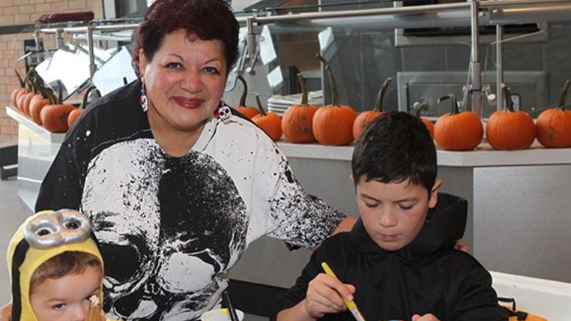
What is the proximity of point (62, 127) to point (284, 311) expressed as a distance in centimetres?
380

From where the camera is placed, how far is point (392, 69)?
4738mm

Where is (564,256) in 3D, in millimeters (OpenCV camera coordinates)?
(1201, 414, 3937)

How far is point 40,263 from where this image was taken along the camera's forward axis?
1.84 meters

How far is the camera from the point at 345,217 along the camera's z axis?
2613 millimetres

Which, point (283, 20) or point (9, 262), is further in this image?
point (283, 20)

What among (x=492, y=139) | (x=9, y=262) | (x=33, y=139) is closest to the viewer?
(x=9, y=262)

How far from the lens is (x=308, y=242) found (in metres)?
2.53

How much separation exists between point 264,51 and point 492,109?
3.90ft

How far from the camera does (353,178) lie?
7.49 ft

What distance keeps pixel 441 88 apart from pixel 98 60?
2.17 m

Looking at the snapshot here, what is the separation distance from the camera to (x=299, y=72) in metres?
4.62

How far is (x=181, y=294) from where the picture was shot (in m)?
2.41

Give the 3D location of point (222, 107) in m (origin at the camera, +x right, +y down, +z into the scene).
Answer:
(-0.18, -0.15, 2.55)

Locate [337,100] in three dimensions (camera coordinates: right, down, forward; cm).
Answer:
(25, -29, 443)

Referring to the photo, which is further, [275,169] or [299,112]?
[299,112]

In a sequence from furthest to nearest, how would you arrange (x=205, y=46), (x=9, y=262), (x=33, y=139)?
1. (x=33, y=139)
2. (x=205, y=46)
3. (x=9, y=262)

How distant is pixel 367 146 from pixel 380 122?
11 centimetres

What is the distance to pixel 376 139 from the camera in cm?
215

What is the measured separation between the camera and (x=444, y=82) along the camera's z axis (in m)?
4.72

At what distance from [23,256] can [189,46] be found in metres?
0.77

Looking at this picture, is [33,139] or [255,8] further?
[33,139]

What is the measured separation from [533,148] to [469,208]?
37cm
